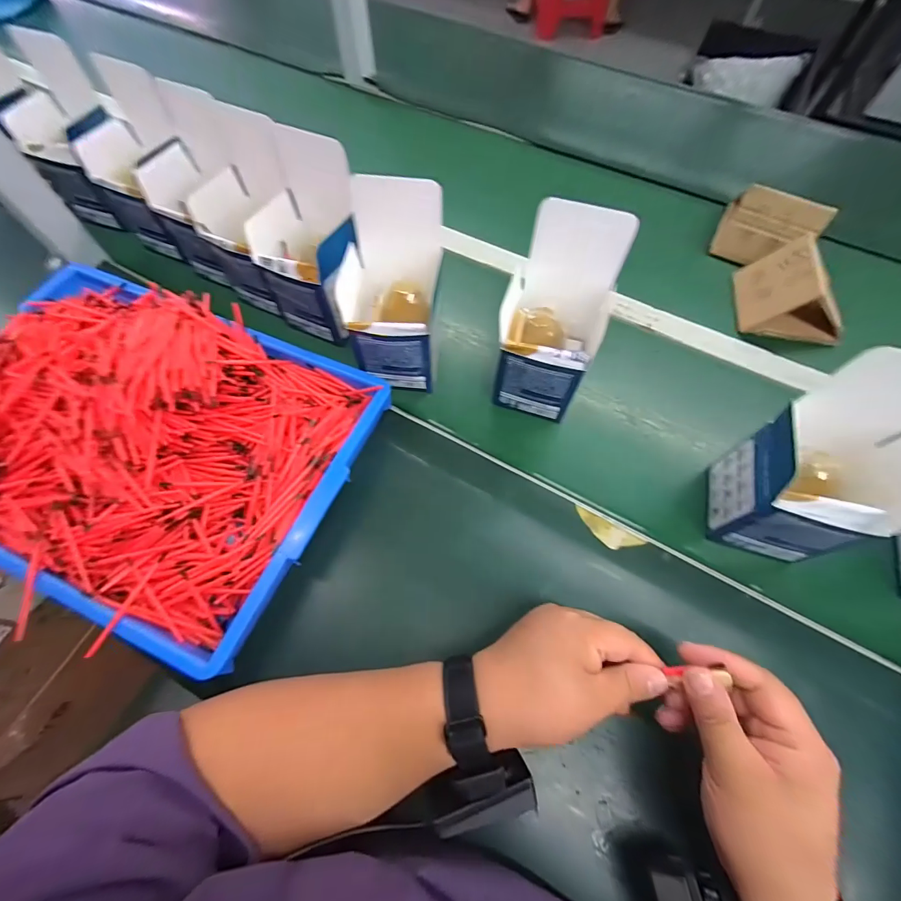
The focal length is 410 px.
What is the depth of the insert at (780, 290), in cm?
49.4
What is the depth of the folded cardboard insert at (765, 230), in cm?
53.0
